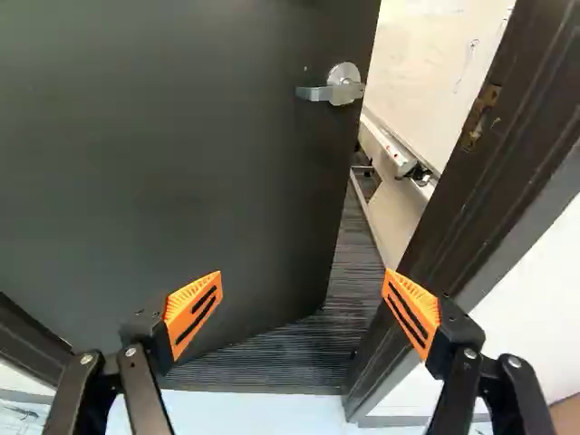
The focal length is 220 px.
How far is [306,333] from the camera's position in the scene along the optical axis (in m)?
1.052

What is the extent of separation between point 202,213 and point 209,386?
2.516 ft

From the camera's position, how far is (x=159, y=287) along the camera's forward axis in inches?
25.36

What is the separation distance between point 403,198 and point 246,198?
1022mm

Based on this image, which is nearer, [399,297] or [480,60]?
[399,297]

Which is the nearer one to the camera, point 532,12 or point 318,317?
point 532,12

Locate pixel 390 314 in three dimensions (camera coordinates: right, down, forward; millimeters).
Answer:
(189, 181, 444)

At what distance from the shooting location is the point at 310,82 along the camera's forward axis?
0.462m

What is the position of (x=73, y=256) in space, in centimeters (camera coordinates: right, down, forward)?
(-52.8, 6.9, 50.0)

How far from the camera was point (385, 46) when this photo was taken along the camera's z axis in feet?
4.499

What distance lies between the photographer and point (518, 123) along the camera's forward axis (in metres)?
0.194

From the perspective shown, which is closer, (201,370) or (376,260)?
(201,370)

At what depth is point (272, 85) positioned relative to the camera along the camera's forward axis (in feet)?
1.441

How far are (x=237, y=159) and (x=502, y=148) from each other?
1.501ft

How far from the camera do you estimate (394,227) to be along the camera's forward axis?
4.435 feet

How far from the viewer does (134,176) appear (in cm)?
44.6

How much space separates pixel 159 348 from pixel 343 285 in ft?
4.067
